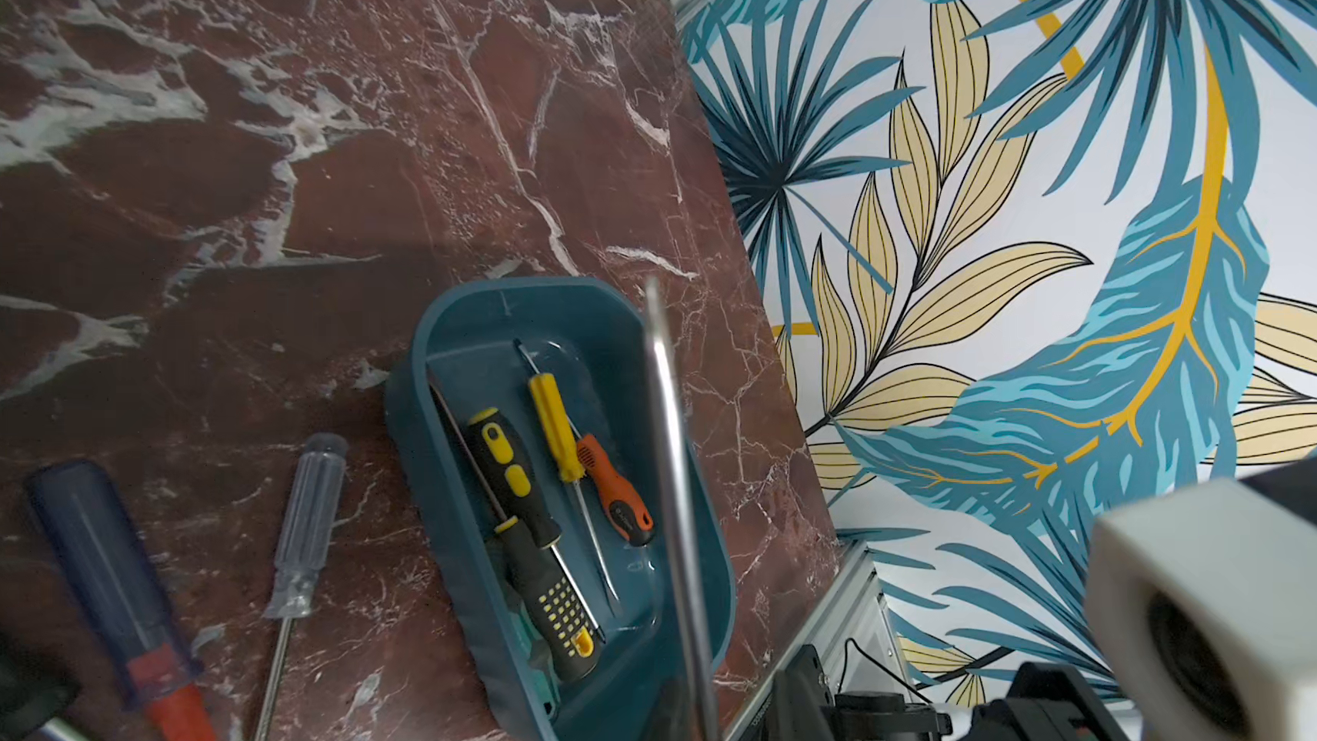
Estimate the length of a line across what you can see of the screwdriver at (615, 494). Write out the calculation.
True size ≈ 9.9 cm
Opposite edges: (568, 416), (646, 544)
Size in the image = sqrt((646 - 568)^2 + (544 - 416)^2) = 150 px
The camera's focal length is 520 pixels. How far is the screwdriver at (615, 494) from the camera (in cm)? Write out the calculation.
Distance from the camera = focal length * true size / size in the image = 520 * 9.9 / 150 = 34.3 cm
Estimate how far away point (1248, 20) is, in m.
0.437
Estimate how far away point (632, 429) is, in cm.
37.8
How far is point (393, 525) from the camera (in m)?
0.261
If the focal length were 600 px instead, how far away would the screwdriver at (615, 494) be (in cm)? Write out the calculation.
Distance from the camera = focal length * true size / size in the image = 600 * 9.9 / 150 = 39.6 cm
